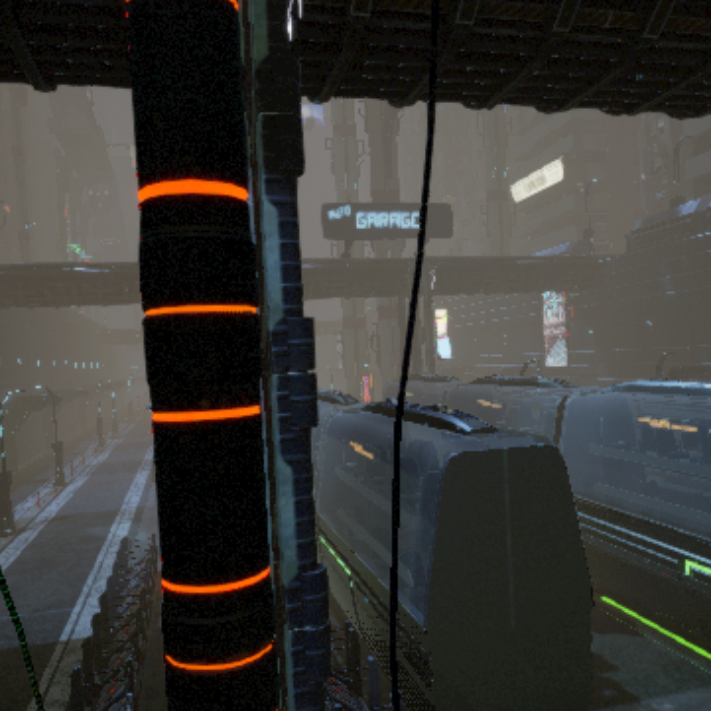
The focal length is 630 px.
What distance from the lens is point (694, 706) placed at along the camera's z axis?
12563 millimetres

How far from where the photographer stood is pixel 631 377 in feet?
134

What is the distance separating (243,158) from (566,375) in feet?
160

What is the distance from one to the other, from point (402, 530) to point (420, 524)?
5957 mm

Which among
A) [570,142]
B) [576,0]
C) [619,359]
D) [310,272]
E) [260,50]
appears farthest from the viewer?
[570,142]

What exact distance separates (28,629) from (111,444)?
4112 centimetres

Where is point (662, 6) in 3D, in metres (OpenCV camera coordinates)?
(3.93, -4.45, 8.41)

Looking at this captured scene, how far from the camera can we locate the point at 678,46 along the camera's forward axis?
908 cm

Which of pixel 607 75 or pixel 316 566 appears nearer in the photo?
pixel 316 566

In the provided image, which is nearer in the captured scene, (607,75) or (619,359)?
(607,75)

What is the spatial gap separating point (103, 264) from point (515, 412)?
24.2m

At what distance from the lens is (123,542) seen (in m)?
18.2

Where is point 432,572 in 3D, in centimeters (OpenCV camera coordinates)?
(112, 322, 922)

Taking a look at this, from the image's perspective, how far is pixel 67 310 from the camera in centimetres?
6887

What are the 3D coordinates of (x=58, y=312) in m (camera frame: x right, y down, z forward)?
(-30.09, -4.22, 62.81)

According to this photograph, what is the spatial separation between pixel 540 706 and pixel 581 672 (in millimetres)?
844

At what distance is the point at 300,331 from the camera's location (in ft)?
24.0

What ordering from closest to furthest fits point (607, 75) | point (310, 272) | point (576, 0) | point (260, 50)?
point (260, 50), point (576, 0), point (607, 75), point (310, 272)

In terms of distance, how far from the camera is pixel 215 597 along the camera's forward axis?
1397 millimetres

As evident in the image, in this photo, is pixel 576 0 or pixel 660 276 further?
pixel 660 276

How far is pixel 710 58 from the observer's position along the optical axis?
9.32 metres

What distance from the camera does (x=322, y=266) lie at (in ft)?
123

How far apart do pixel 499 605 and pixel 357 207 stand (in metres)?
29.1
